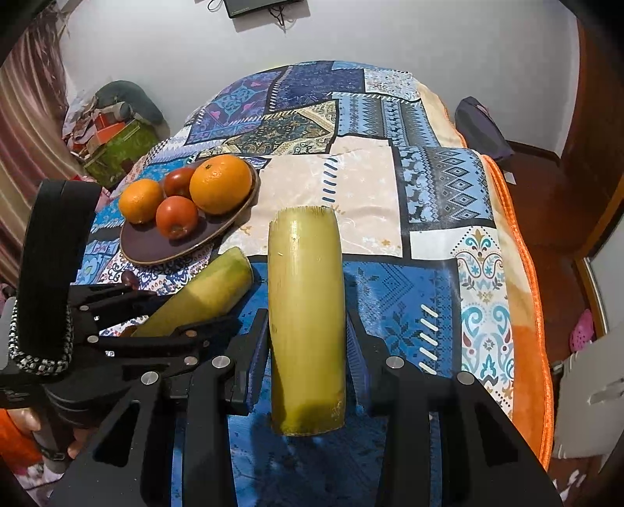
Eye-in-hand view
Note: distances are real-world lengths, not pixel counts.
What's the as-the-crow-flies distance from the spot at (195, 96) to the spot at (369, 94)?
53.3 in
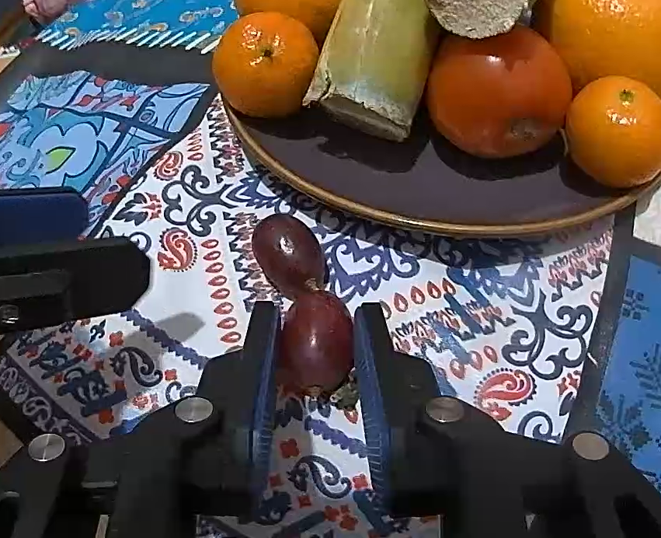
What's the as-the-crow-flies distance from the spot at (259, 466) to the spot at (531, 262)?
3.9 in
